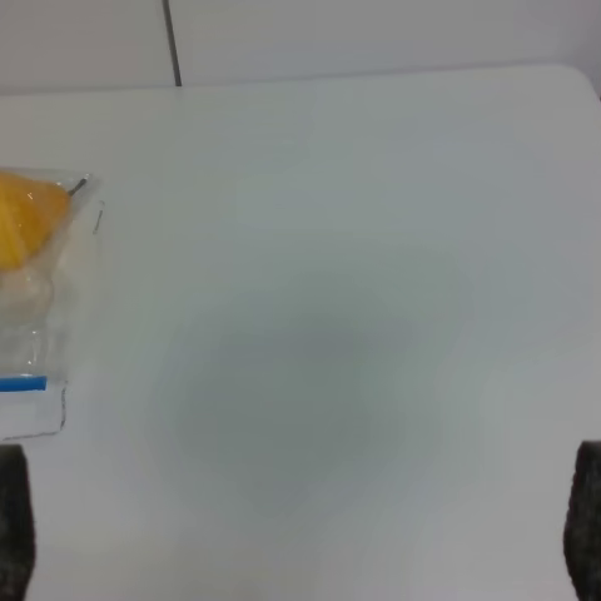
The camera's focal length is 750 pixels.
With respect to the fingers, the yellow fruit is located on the left.
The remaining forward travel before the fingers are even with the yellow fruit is 37.4 cm.
